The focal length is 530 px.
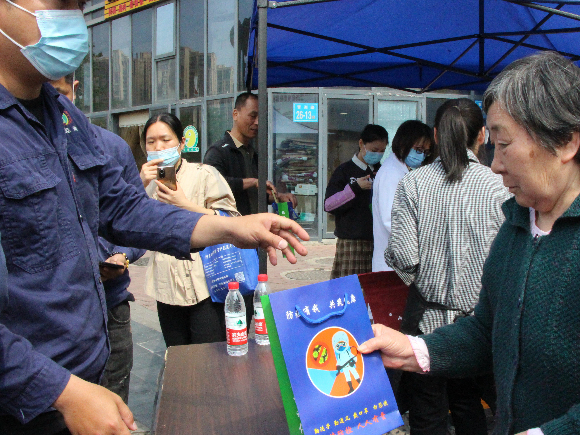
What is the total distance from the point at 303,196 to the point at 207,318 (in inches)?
316

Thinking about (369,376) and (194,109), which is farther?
(194,109)

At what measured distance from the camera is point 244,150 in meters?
4.34

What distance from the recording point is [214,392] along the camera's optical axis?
186 cm

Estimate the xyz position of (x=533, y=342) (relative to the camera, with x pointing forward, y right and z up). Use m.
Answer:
(1.33, 0.63, -0.33)

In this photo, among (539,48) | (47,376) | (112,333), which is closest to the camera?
(47,376)

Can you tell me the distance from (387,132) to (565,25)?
181 cm

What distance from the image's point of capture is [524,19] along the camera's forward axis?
449cm

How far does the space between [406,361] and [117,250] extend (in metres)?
1.69

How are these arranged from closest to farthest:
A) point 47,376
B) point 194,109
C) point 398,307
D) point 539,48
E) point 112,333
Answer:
point 47,376, point 112,333, point 398,307, point 539,48, point 194,109

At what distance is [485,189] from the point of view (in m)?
2.64

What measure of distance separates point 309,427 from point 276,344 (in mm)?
213

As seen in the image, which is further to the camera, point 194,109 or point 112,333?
point 194,109

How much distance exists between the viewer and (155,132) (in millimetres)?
3336

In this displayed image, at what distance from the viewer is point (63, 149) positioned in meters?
1.55

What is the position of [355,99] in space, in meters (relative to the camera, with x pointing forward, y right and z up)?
(10.81, 1.35, 2.42)

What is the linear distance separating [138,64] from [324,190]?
6.71m

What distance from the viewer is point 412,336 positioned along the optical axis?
6.46 feet

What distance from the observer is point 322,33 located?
182 inches

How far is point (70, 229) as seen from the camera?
147cm

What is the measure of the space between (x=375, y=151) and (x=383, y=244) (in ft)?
3.86

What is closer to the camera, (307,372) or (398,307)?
(307,372)

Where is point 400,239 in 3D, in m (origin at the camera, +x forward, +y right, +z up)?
(2.74, 0.58, -0.11)
